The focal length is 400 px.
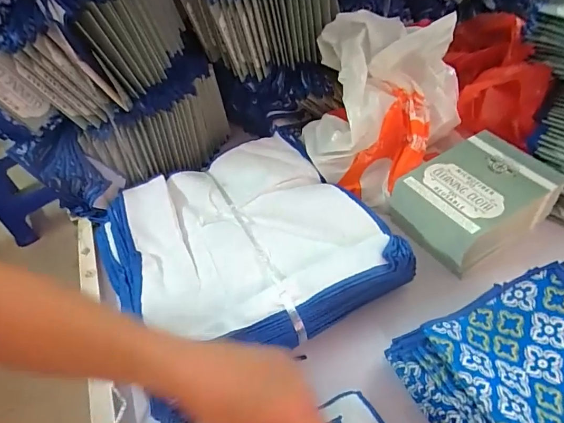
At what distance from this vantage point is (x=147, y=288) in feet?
1.505

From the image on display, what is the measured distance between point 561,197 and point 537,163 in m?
0.049

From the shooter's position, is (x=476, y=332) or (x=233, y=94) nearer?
(x=476, y=332)

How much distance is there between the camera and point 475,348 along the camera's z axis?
1.119 feet

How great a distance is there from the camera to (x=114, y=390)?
1.374 feet

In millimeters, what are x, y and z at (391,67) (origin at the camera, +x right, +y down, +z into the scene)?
(140, -186, 511)

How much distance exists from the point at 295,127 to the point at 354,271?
311 millimetres

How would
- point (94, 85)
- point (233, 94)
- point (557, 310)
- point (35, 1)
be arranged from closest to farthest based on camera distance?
point (557, 310) < point (35, 1) < point (94, 85) < point (233, 94)

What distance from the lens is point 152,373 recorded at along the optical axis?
278 millimetres

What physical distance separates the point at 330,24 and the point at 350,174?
0.191 m

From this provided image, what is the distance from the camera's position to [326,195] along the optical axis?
501 millimetres

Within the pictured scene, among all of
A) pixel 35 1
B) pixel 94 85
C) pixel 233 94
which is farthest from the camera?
pixel 233 94

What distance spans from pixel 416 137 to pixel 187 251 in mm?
321

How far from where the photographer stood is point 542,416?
1.001 ft

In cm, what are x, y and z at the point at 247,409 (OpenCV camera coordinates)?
(-2.2, 12.7, 25.5)

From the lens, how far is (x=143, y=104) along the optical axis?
0.547 metres

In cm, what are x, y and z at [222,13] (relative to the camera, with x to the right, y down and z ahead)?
(-7.9, -26.0, 52.3)

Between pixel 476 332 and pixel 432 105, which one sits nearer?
pixel 476 332

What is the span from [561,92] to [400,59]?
9.24 inches

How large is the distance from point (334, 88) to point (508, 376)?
435mm

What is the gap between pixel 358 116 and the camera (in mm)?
487

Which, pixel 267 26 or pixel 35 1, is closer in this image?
pixel 35 1

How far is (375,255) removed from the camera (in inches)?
16.80
